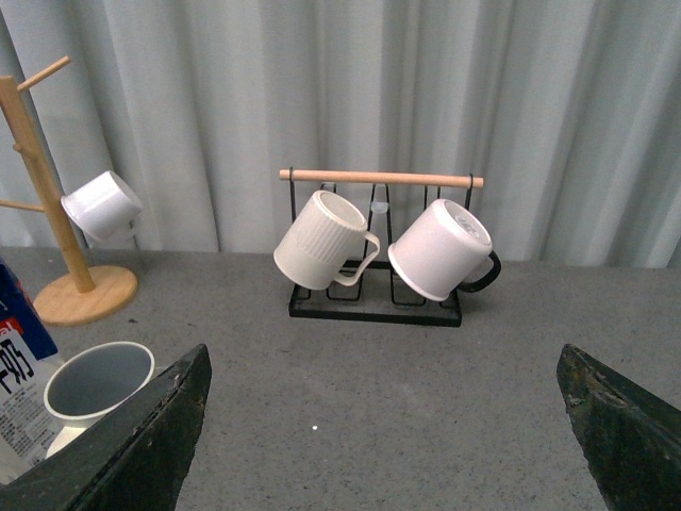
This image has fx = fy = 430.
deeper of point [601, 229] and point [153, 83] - point [601, 229]
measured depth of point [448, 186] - 0.51 metres
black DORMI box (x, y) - not visible
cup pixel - [97, 384]
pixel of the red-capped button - no red-capped button in view
